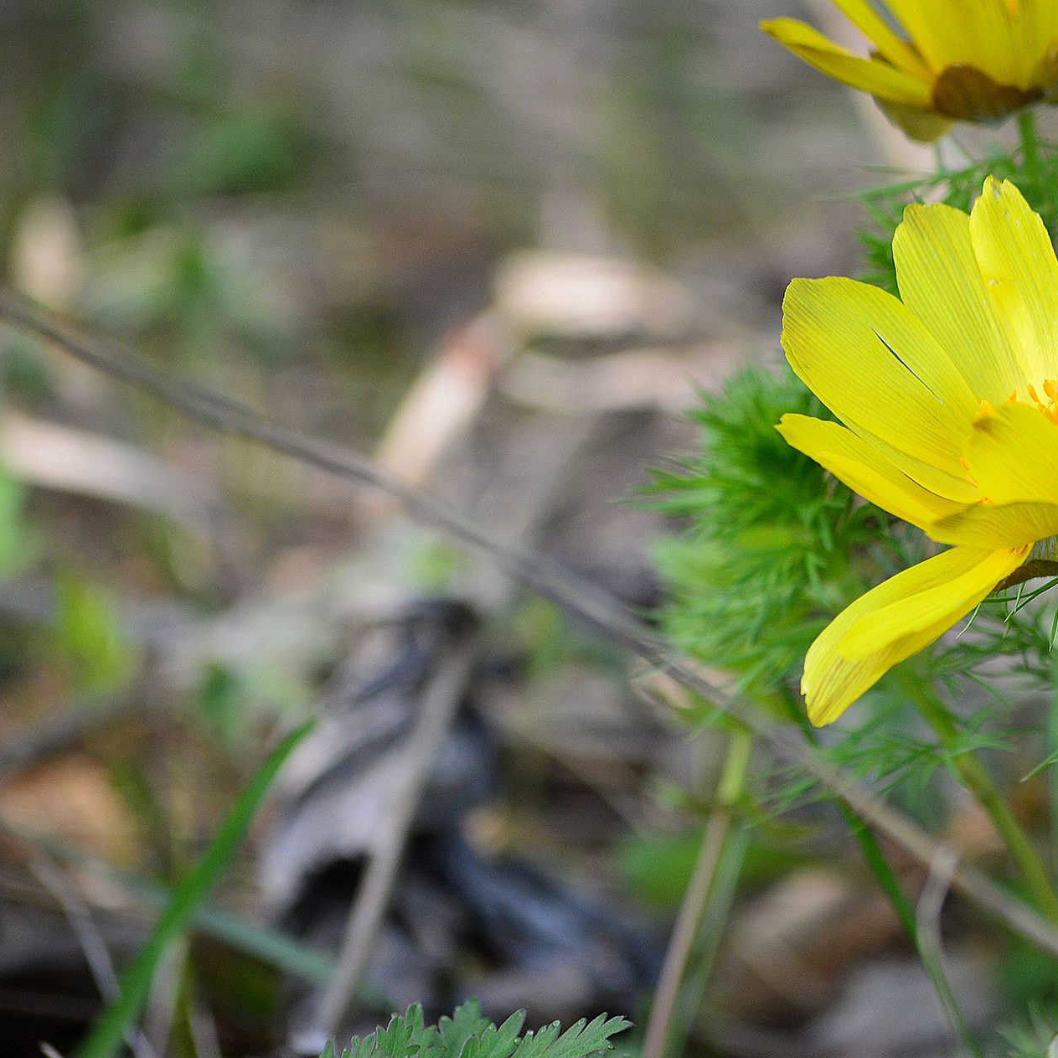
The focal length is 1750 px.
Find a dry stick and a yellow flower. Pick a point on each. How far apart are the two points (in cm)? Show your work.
Dry stick: pixel (395, 836), depth ~ 24.9 cm
Yellow flower: pixel (988, 408), depth ~ 15.5 cm
Difference in the image plane ~ 8.8 cm
Depth difference = 24.9 - 15.5 = 9.4 cm
Straight-line distance = sqrt(difference in the image plane**2 + depth difference**2) = sqrt(8.8**2 + 9.4**2) = 12.9 cm
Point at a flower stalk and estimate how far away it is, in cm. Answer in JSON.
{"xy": [984, 794], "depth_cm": 18.9}
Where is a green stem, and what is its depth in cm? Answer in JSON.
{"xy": [890, 886], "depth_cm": 18.8}
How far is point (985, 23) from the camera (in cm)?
17.0
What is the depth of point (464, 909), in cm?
26.4
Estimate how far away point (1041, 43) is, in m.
0.173
